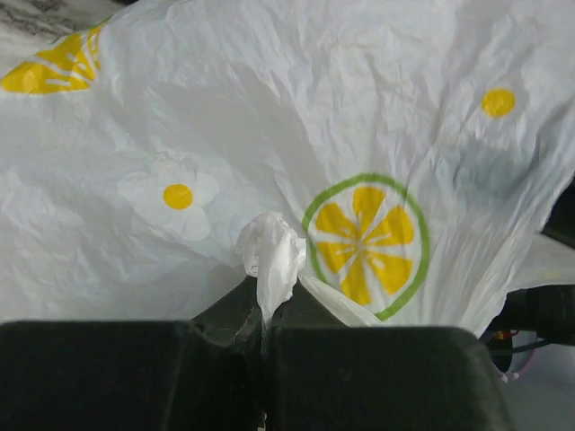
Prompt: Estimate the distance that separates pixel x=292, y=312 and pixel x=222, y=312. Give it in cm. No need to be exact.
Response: 2 centimetres

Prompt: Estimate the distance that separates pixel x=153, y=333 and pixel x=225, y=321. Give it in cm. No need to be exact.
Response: 5 centimetres

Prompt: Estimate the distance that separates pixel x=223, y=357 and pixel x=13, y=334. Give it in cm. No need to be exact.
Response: 2 centimetres

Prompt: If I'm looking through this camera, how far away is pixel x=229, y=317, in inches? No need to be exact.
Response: 3 inches

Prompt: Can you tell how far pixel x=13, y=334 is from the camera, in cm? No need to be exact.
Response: 3 centimetres

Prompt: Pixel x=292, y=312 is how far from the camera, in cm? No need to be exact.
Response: 9 centimetres

